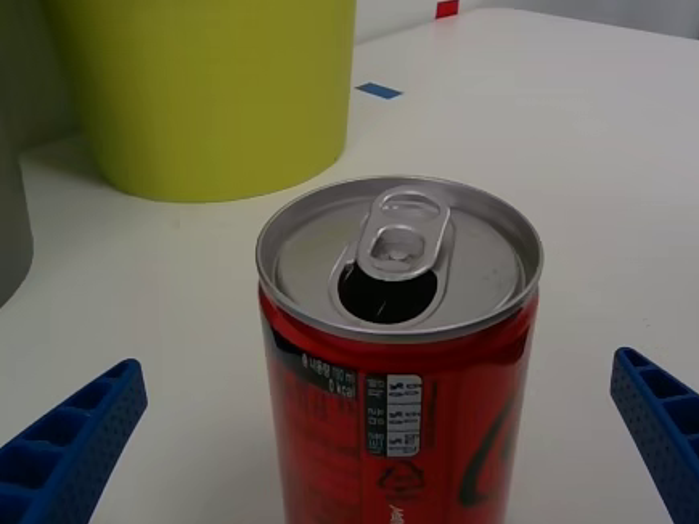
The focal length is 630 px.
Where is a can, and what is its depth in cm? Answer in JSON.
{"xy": [397, 352], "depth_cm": 9.6}
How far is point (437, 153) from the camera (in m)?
0.398
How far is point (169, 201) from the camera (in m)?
0.345
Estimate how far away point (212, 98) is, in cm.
31.1
